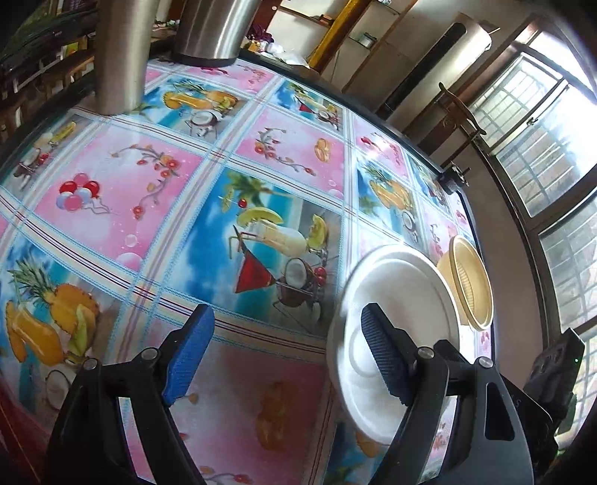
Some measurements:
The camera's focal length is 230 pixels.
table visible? yes
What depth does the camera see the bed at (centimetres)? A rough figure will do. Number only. not found
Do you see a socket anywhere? no
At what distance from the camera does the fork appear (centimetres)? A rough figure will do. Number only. not in frame
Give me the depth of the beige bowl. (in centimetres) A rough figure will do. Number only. 28
